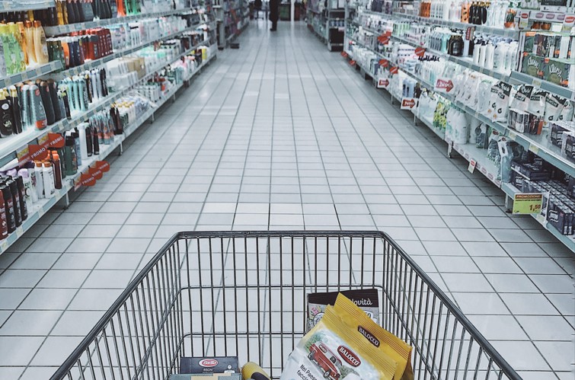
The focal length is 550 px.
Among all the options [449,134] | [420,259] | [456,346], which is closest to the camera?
[456,346]

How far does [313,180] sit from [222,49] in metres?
13.1

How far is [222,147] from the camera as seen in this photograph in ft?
21.7

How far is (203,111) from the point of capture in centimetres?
864

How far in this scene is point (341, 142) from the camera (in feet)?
22.5

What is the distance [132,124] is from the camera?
667 centimetres

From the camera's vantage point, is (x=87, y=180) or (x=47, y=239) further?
(x=87, y=180)

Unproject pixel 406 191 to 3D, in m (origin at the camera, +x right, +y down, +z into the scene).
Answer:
(1.11, 0.01, 5.13)

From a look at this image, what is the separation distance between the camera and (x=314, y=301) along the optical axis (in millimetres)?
1688

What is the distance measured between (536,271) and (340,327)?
8.62ft

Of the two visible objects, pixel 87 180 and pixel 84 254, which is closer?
pixel 84 254

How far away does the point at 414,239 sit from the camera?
13.5 ft

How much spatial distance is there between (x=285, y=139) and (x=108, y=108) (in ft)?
7.14

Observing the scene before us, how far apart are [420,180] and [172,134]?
3.40m

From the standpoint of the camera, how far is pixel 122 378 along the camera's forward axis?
1.39 metres

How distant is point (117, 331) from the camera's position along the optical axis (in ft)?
9.34

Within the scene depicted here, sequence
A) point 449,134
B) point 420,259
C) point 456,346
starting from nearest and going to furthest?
point 456,346
point 420,259
point 449,134

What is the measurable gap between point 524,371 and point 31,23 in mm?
4203

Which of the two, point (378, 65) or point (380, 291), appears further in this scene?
point (378, 65)

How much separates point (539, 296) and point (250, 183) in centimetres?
284

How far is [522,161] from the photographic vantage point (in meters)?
4.61

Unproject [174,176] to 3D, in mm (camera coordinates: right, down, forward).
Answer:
(-1145, -138, 5539)

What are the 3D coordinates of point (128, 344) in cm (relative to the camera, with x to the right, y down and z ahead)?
(-80, 77, 275)
